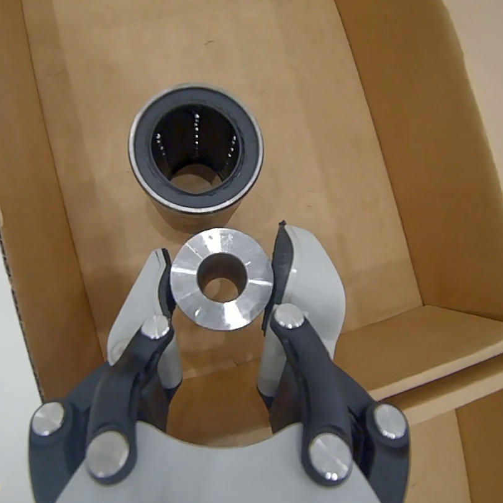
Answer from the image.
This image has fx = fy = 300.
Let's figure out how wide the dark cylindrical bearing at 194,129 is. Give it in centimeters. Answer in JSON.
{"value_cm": 5.0}

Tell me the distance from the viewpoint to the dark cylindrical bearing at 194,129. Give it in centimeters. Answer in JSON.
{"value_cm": 12.8}

